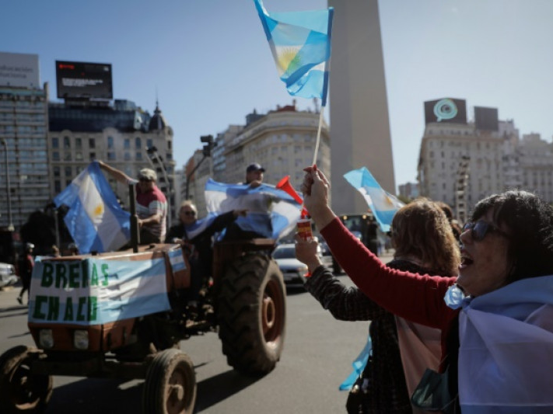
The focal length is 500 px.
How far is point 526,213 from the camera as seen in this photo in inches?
54.2

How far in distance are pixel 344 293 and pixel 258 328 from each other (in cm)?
301

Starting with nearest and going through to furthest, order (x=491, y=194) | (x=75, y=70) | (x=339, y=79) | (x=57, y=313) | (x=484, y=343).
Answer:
1. (x=484, y=343)
2. (x=491, y=194)
3. (x=57, y=313)
4. (x=339, y=79)
5. (x=75, y=70)

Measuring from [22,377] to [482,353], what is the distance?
13.3 feet

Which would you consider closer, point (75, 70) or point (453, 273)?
point (453, 273)

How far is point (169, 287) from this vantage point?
15.1ft

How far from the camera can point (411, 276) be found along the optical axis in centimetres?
182

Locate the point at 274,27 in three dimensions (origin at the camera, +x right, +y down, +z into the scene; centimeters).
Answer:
(-1, -87, 242)

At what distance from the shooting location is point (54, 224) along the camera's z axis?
42.4 meters

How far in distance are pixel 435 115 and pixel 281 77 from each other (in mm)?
63790

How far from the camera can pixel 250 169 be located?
18.7ft

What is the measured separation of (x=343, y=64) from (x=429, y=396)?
32.6m

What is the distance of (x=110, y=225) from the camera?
490 centimetres

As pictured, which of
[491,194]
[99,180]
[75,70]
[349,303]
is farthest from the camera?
[75,70]

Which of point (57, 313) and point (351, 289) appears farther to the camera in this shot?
point (57, 313)

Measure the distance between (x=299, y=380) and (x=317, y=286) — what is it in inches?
130

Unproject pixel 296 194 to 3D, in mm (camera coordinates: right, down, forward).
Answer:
(130, -79, 3177)

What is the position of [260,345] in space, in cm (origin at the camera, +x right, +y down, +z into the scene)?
(-16, 138, 500)

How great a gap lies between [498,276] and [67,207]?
455 centimetres

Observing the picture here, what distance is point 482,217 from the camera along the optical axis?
1460 mm

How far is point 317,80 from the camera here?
2385 mm

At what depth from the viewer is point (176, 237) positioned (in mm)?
5505
